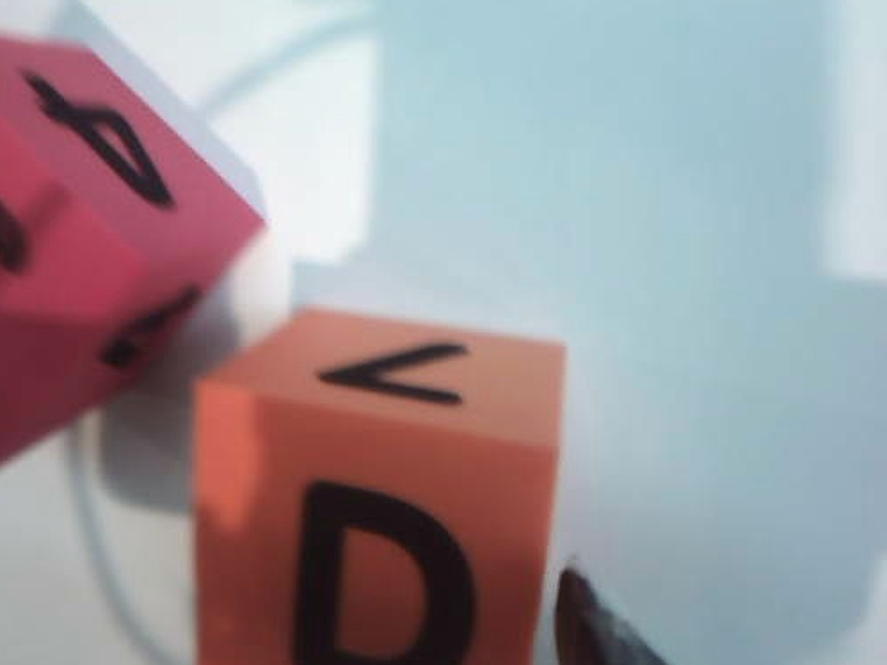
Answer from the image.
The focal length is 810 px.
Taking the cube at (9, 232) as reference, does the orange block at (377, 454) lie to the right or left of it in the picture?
right

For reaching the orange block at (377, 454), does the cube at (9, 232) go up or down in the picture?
down

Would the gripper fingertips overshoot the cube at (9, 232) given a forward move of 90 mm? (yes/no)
Yes.

